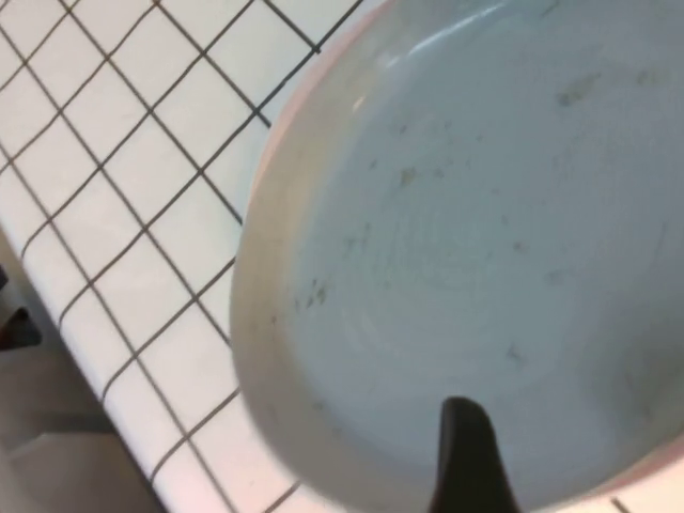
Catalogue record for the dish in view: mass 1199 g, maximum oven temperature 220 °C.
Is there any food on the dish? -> No, there is no food on the dish.
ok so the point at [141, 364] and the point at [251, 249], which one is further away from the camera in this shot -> point at [141, 364]
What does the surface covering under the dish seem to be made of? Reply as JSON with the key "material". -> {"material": "cloth"}
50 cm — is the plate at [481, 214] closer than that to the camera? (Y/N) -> Y
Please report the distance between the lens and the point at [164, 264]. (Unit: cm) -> 35.6
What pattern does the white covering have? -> A grid of dark lines
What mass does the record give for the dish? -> The record gives the dish's mass as 1199 g.
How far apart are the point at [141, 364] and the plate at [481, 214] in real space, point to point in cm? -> 20.2
